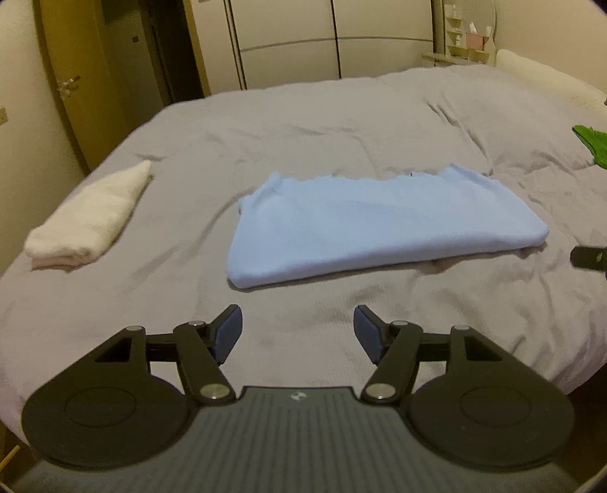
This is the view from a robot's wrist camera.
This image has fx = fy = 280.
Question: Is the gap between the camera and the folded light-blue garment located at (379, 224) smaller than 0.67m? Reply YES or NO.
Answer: YES

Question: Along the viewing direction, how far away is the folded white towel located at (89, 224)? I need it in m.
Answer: 0.433m

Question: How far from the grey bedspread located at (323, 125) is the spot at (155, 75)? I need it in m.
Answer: 2.663m

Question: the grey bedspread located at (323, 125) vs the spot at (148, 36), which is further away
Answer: the spot at (148, 36)

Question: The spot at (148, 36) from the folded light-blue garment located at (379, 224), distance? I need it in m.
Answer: 3.237m

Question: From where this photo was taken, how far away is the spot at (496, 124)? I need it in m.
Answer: 0.583m

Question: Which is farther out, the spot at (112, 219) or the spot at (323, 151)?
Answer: the spot at (323, 151)

